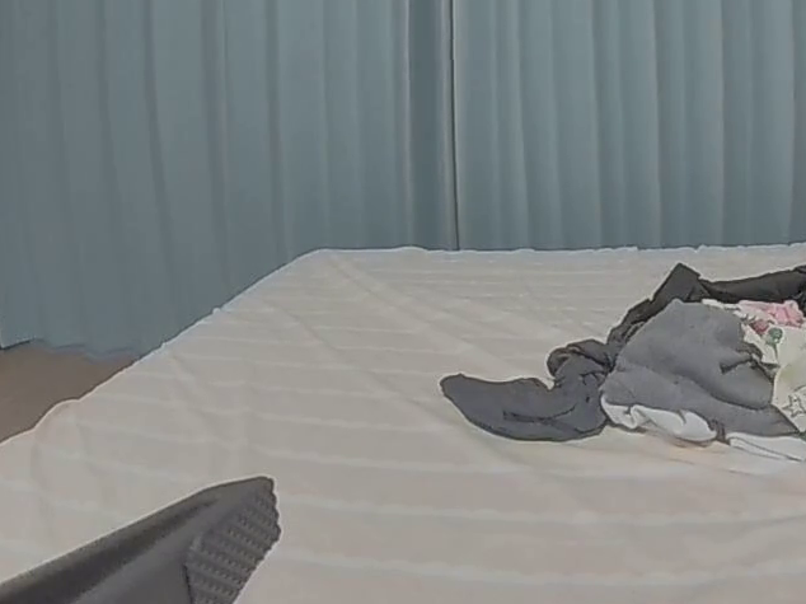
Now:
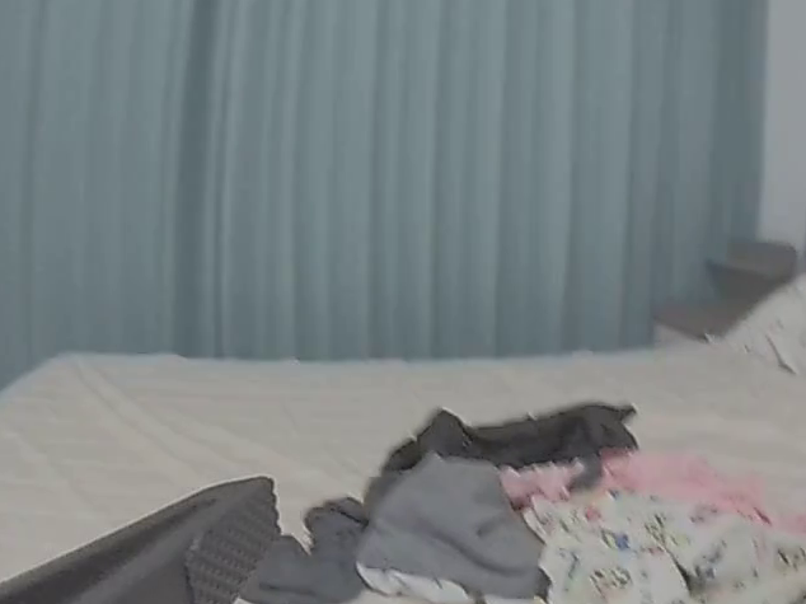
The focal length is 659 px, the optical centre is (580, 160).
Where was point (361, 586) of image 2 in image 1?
[604, 421]
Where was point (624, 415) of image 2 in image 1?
out of view
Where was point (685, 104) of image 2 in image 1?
out of view
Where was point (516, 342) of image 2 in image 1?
[744, 235]
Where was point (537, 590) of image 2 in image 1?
[780, 426]
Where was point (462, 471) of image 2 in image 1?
[704, 313]
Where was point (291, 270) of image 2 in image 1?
[523, 167]
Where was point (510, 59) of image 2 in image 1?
out of view
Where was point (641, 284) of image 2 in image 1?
out of view
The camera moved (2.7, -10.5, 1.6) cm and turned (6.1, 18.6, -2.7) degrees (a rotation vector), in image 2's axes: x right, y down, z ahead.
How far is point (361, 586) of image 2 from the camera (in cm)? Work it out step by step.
Same point in image 1: (604, 421)
Lens distortion: too large to triangulate
Depth ~ 60.9 cm
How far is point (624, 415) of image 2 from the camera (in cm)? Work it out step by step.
Same point in image 1: out of view, so can't triangulate
Depth ~ 102.1 cm
